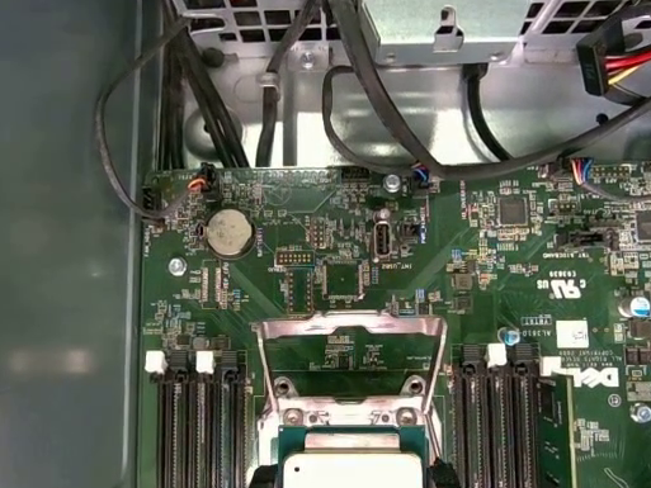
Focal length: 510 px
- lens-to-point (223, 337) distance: 214 millimetres
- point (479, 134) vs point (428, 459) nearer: Point (428, 459)
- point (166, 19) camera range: 227 millimetres
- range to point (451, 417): 206 millimetres
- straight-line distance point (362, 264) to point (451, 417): 74 millimetres
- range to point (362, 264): 218 millimetres
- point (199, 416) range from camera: 206 millimetres
